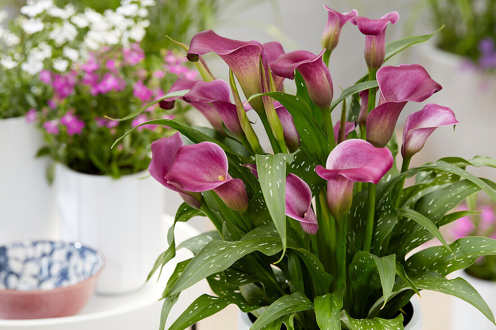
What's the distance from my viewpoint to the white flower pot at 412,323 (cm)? ~70.5 cm
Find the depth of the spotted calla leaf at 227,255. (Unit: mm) ~639 mm
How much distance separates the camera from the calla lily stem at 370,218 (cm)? ~68.7 cm
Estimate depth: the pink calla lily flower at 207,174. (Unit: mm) ~657 mm
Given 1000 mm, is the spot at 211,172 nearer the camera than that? Yes
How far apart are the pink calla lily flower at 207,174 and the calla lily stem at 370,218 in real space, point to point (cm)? ~14.6 cm
